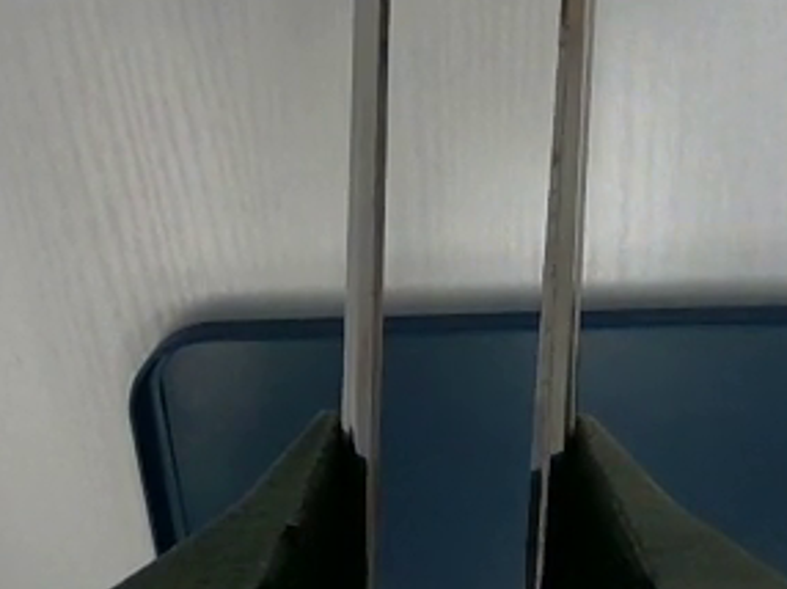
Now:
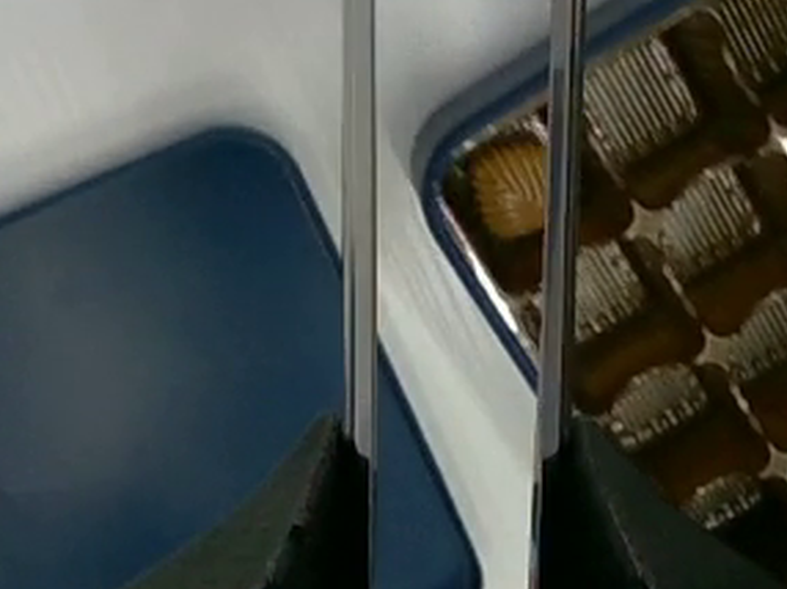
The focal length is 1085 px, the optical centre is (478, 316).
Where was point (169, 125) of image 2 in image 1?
[752, 278]
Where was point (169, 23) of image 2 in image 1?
out of view
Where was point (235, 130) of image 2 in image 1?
out of view
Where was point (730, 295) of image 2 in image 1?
out of view
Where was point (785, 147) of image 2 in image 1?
out of view
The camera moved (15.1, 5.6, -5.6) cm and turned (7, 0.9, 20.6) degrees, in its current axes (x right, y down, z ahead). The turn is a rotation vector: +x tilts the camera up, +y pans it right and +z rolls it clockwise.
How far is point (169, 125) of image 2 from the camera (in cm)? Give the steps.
Match in image 1: (752, 278)
Lens distortion: small
Without the rotation = (752, 278) rotated by (-7, -0.9, -20.6) degrees = (727, 317)
Parallax in x = 727 − 169 = 558 px
Pixels from centre = 727 − 478 = 249 px
Depth = (focal length × move right − pixels from centre × move ahead) / parallax = (1085 × 15.1 − 249 × (-5.6)) / 558 = (16383.5 − (-1394.4)) / 558 = 17777.9 / 558 = 31.9 cm
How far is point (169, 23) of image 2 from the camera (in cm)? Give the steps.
Match in image 1: out of view, so can't triangulate
Depth by eye ≈ 30.8 cm
